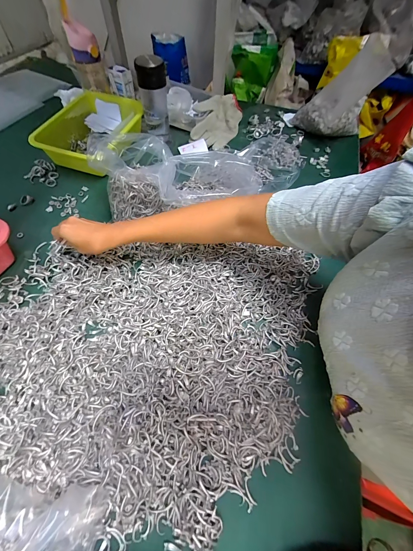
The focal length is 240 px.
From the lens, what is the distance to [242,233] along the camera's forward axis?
37.7cm

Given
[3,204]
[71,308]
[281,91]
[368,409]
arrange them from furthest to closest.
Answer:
[281,91], [3,204], [71,308], [368,409]

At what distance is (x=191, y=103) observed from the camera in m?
0.720

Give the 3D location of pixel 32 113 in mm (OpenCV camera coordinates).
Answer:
(-526, -488, 730)

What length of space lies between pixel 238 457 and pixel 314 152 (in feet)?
2.391

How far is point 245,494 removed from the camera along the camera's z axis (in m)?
0.302

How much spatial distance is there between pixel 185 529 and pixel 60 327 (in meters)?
0.318

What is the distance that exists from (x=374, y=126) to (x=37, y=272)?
2.024 meters

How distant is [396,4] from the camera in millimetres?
1112

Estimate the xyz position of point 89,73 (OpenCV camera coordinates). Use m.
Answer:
(-0.315, -0.543, 0.649)

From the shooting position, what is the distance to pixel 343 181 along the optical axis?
271mm

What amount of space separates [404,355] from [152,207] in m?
0.436

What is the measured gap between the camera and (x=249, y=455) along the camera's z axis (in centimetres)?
31.9

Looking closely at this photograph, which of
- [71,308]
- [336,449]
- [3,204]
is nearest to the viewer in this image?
[336,449]

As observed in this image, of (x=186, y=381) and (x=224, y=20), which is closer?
(x=186, y=381)

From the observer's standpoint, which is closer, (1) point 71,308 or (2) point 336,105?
(1) point 71,308

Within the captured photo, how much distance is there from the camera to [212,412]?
33.6cm

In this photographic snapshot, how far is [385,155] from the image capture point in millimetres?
1475

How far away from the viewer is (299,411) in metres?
0.349

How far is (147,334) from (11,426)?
203 millimetres

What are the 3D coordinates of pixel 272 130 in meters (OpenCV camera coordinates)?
(0.198, -0.435, 0.723)

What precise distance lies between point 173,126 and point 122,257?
484mm

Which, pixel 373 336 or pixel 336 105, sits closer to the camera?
pixel 373 336
